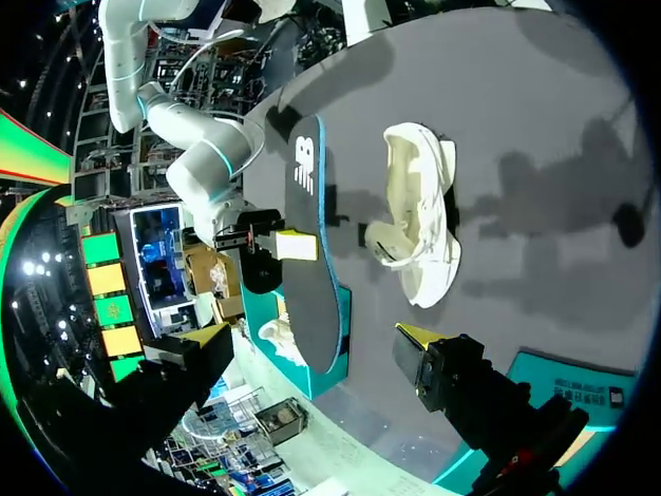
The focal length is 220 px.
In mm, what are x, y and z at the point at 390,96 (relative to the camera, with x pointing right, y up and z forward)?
(120, 297, 355)

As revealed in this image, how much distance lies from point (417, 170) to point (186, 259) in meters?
3.256

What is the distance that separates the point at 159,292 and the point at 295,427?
198.06 inches

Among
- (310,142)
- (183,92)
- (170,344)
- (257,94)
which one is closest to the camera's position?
(170,344)

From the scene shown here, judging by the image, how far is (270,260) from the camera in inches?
11.29

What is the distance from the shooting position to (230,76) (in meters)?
2.137

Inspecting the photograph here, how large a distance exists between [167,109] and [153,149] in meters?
1.797

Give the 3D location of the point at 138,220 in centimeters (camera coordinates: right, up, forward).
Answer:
(-498.4, 73.1, 421.0)

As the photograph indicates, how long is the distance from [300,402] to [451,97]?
3400 millimetres

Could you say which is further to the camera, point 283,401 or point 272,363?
point 283,401

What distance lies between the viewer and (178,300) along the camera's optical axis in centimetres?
520.5

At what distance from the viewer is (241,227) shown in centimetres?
23.9

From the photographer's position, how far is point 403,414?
0.441 metres

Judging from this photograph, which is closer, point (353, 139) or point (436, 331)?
point (436, 331)

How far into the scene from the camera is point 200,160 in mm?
310

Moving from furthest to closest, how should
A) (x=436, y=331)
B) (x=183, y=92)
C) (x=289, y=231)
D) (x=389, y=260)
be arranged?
1. (x=183, y=92)
2. (x=436, y=331)
3. (x=389, y=260)
4. (x=289, y=231)

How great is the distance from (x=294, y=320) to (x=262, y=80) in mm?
2804

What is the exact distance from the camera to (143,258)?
14.422ft

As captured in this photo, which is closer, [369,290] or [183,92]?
[369,290]

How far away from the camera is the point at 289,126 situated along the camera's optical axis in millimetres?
597

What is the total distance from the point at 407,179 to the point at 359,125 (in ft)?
0.612

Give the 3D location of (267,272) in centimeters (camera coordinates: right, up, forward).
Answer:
(-8.3, -3.3, 28.9)

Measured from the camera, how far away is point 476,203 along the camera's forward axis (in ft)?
0.953
